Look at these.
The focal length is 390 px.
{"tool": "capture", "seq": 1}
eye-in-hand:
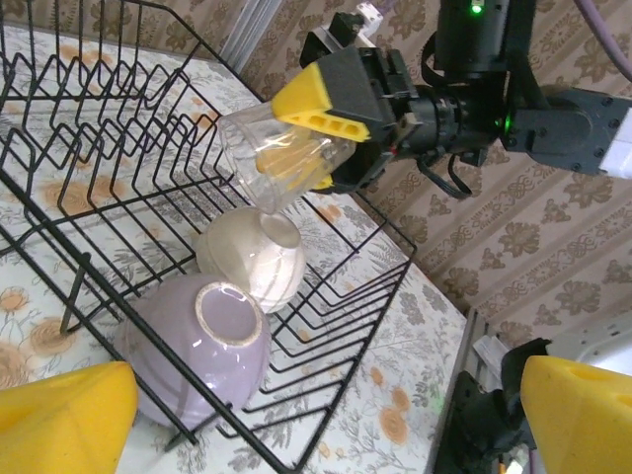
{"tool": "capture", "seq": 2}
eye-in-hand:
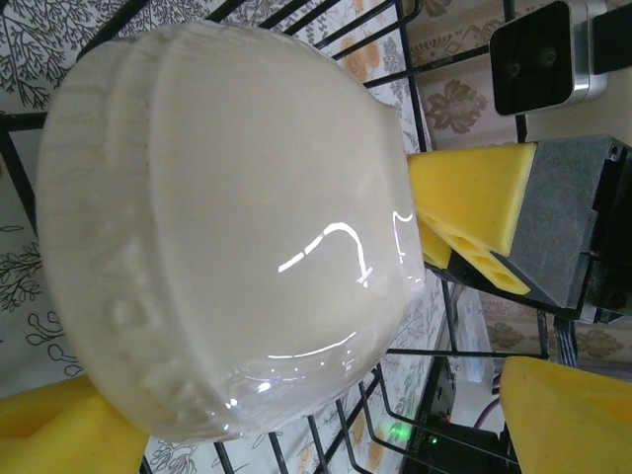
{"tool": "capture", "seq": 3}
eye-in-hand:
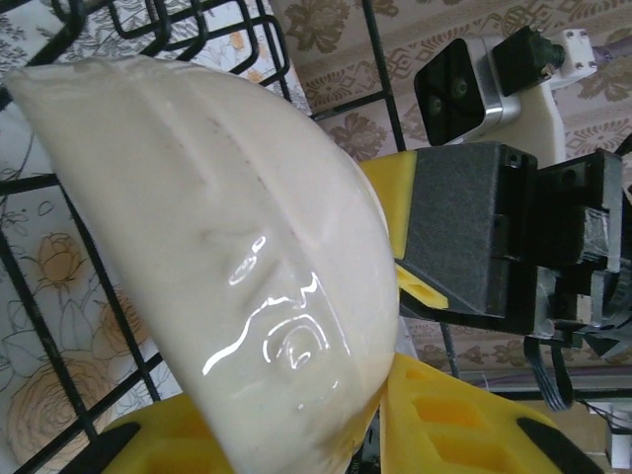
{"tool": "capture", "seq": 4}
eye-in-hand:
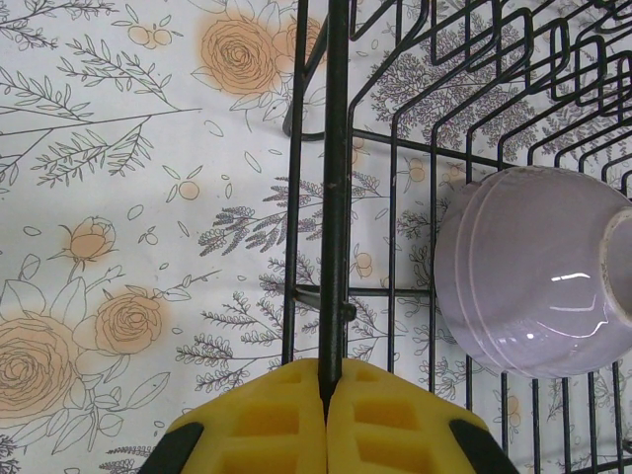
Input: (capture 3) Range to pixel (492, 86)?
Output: Approx. 0.165 metres
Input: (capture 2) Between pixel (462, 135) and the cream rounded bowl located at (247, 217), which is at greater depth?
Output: Pixel (462, 135)
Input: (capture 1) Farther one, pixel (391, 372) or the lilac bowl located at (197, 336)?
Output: Pixel (391, 372)
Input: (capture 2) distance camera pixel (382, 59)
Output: Approx. 0.347 metres
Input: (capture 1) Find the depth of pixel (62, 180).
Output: Approx. 0.364 metres
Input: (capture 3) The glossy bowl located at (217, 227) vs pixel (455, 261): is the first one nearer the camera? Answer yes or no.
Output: Yes
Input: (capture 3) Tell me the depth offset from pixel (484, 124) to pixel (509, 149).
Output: Approx. -0.038 metres
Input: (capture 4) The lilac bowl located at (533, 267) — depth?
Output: Approx. 0.157 metres
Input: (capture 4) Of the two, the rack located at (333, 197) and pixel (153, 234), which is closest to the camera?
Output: The rack located at (333, 197)
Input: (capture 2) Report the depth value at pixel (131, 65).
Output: Approx. 0.066 metres
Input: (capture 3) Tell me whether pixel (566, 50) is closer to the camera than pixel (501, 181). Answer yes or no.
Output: No
